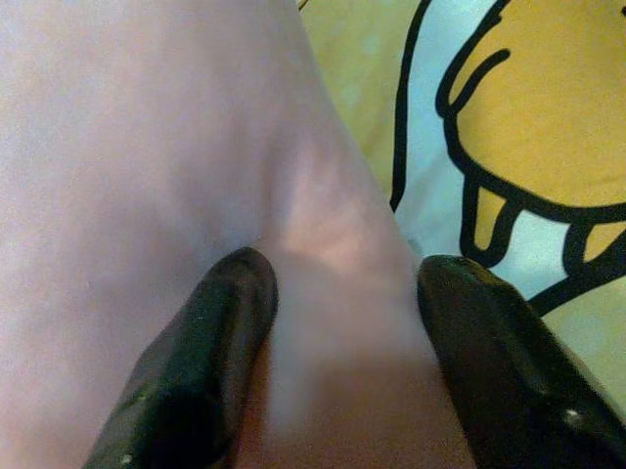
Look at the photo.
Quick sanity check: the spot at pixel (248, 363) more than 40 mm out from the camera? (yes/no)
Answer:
yes
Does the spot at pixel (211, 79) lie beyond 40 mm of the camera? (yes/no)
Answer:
yes
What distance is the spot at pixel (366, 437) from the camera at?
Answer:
approximately 87 mm
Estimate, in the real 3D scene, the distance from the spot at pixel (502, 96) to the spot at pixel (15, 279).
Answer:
approximately 153 mm
